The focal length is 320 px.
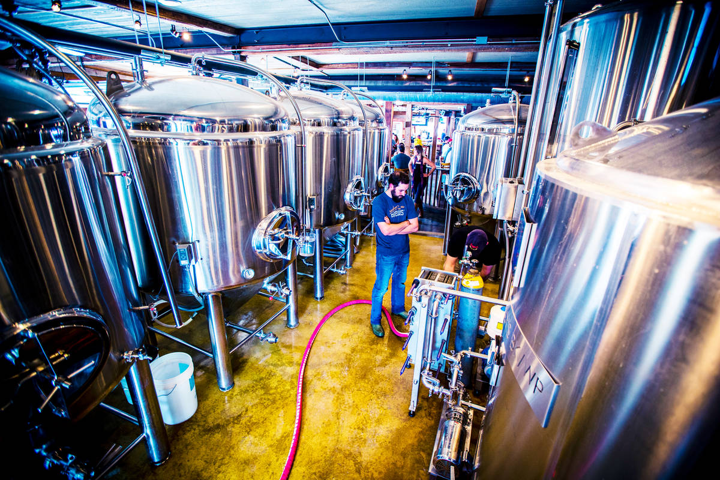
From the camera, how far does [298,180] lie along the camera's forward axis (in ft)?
10.1

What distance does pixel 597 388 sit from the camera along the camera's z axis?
0.87 m

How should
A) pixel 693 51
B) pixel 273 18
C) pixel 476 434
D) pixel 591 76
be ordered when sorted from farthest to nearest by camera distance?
pixel 273 18
pixel 476 434
pixel 591 76
pixel 693 51

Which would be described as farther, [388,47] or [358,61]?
[358,61]

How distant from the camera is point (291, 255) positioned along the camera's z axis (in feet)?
10.2

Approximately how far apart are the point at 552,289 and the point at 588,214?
10.6 inches

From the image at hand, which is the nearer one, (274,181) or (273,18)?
(274,181)

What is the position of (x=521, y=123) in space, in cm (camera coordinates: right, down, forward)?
(204, -147, 408)

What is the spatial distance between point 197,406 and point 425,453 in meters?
2.01

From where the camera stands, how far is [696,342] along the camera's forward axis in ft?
2.23

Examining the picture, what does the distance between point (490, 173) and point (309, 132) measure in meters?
2.44

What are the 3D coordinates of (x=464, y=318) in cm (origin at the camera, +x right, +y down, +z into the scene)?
(87, 65, 271)

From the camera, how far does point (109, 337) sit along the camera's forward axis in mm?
1550

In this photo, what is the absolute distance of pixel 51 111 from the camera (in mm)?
1331

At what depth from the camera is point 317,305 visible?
177 inches

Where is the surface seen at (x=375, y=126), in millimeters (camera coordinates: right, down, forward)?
(258, -1917, 5461)

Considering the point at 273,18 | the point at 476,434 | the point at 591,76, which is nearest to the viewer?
the point at 591,76

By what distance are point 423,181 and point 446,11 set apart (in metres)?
5.17

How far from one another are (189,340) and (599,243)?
4093 mm

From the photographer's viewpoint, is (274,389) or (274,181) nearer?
(274,181)

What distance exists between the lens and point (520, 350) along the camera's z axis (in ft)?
4.07

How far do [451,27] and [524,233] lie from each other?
3936mm

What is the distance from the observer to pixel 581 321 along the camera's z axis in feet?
3.03
